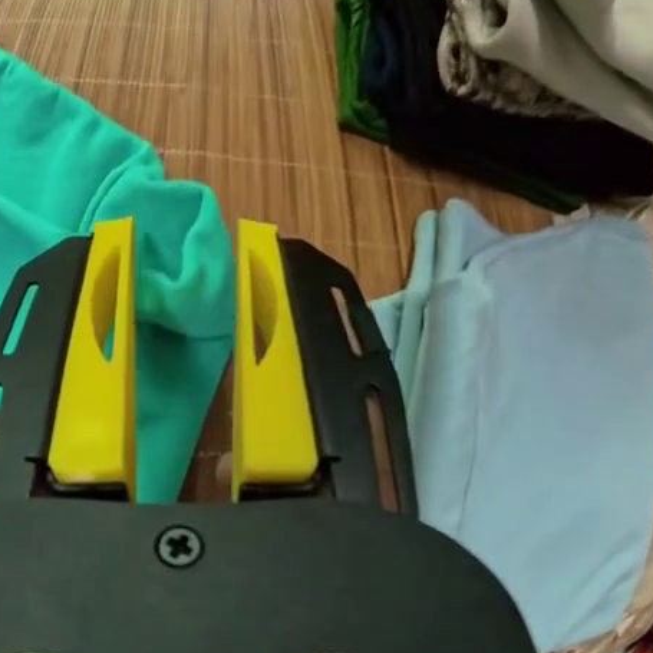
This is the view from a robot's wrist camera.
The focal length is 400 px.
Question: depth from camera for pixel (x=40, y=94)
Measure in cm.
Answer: 23.6 cm or so.

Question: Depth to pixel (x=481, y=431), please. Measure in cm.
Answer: It's 33.0 cm away.

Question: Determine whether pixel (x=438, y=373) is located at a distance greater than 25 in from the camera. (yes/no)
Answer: No.

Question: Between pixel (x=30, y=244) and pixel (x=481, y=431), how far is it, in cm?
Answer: About 38.2 cm apart.

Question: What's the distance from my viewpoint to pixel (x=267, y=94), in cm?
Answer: 35.0 cm or so.

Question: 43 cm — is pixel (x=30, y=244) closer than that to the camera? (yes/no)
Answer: Yes.

